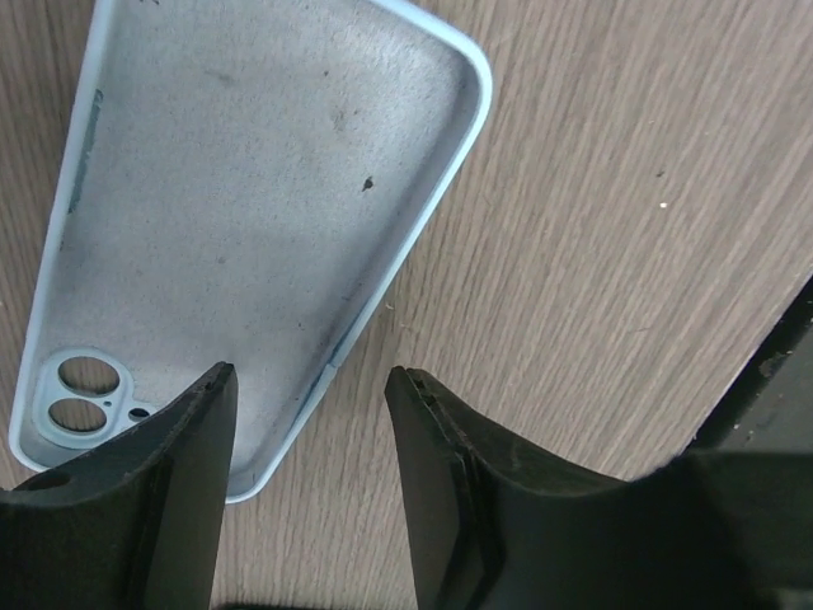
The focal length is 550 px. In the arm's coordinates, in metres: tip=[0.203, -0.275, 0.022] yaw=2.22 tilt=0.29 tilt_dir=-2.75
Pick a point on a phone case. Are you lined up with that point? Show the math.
Phone case: at (252, 203)
Going straight down, the gripper lands at: (319, 355)
Offset right in the picture ≈ -0.016 m
Offset up in the picture ≈ 0.047 m
Picture right, in the arm's axes = (cos(yaw), sin(yaw)) = (cos(2.22), sin(2.22)) = (-0.605, 0.797)
Picture up, in the arm's axes = (-sin(yaw), cos(yaw)) = (-0.797, -0.605)
Move = offset right × picture right + offset up × picture up = -0.016 × (-0.605, 0.797) + 0.047 × (-0.797, -0.605) = (-0.028, -0.041) m
Goal = tip + move = (0.203, -0.275) + (-0.028, -0.041) = (0.175, -0.316) m
Distance to move = √((-0.028)² + (-0.041)²) = 0.050 m
Lined up (within 0.02 m)? 0.050 ≥ 0.02, so no
